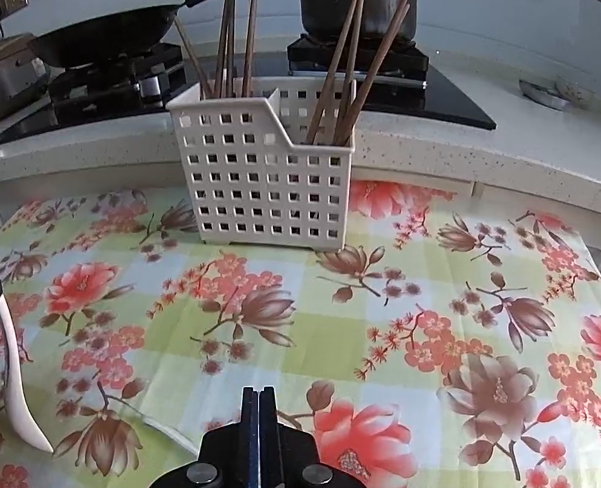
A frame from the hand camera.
Compute the depth of point [258, 304] in camera coordinates. Reply in plain English. From where the picture was taken, point [258, 304] is about 298 mm away.
Give me the depth of point [294, 324]. Reply in plain English. Point [294, 324] lies at roughly 281 mm from the camera.
What depth would a depth sensor at the camera report for point [104, 331]? Reply in plain English. The camera depth at point [104, 331] is 272 mm.
Depth check: is point [300, 139] in front of point [386, 95] from the camera's point of view? Yes
What's the z-distance of point [152, 449] from the camera? Reply in plain English. By my estimate, point [152, 449] is 194 mm from the camera.
Give me the depth of point [487, 195]. Reply in plain English. In this image, the depth of point [487, 195] is roughly 394 mm.
What's the straight distance from point [104, 331] over to point [258, 304]? Reply in plain English. The segment joining point [104, 331] and point [258, 304] has a length of 132 mm.
